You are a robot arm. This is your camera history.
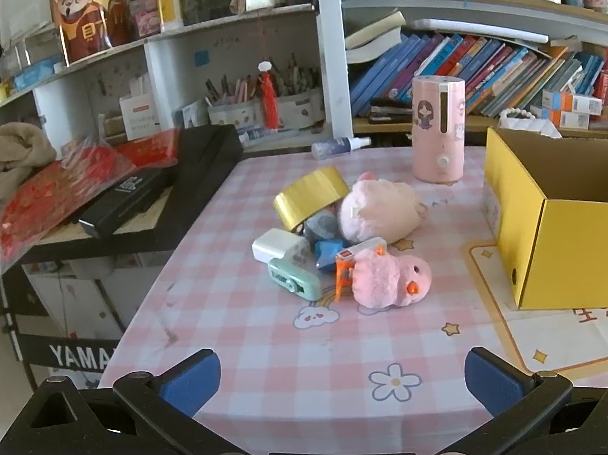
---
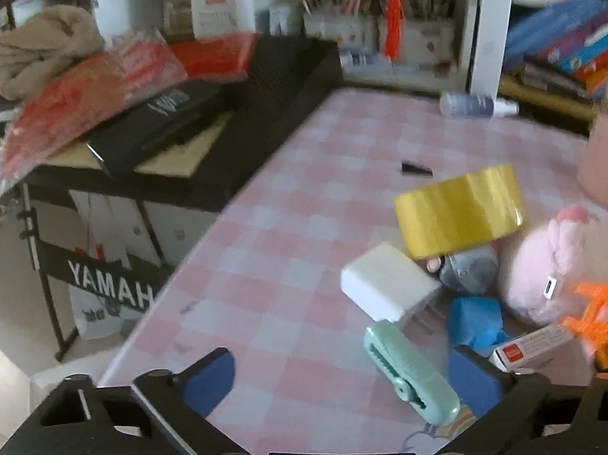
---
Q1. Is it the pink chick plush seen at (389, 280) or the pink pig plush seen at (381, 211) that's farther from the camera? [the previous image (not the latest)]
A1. the pink pig plush

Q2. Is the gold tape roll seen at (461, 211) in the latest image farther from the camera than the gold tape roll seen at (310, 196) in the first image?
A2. no

